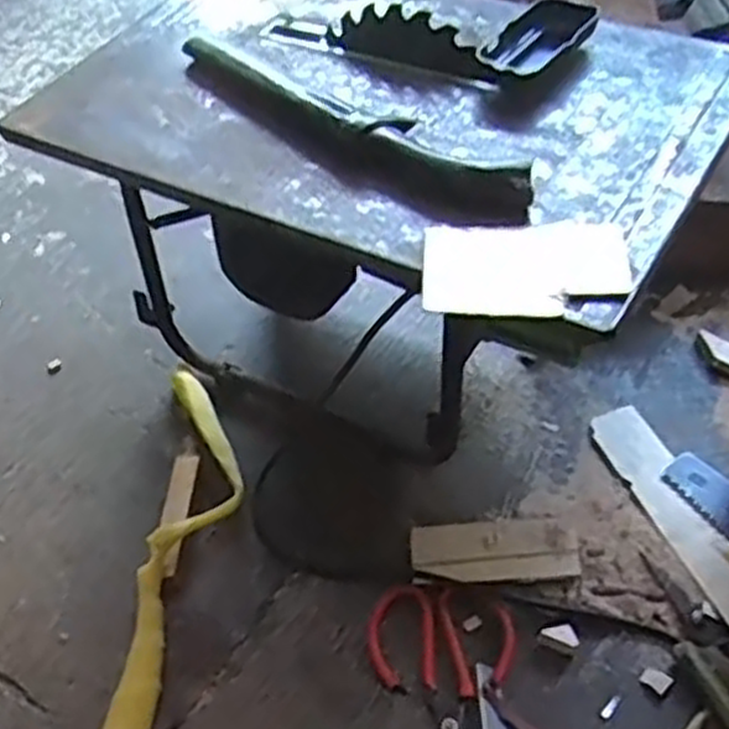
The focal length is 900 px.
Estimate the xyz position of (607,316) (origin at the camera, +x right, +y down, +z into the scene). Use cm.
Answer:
(13.5, -2.7, 51.7)

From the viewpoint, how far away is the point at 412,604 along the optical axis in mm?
663

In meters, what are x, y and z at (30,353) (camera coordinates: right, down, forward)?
(-0.323, -0.011, 0.854)

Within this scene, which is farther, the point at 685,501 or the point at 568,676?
the point at 685,501

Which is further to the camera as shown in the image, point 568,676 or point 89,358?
point 89,358

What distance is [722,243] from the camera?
86.9 centimetres

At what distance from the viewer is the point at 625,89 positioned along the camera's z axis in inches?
26.34

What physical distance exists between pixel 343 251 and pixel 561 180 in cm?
15.1

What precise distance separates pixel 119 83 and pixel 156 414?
27.8cm

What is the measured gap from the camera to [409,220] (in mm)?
585

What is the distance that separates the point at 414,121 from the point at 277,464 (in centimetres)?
29.5

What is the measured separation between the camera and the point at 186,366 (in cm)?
81.3

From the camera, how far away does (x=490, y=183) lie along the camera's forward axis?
0.590 meters

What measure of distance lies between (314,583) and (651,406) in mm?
326

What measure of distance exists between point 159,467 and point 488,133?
376mm

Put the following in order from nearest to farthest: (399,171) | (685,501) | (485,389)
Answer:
(399,171) < (685,501) < (485,389)

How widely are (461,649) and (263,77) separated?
44.6 cm

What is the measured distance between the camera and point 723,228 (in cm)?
86.1

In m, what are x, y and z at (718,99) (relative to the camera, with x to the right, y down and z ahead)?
(0.244, -0.183, 0.652)

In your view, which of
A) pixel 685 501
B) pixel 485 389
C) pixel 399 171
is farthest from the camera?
pixel 485 389

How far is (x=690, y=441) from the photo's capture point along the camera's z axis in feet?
2.506

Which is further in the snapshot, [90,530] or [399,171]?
[90,530]

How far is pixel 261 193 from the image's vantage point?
0.613 m
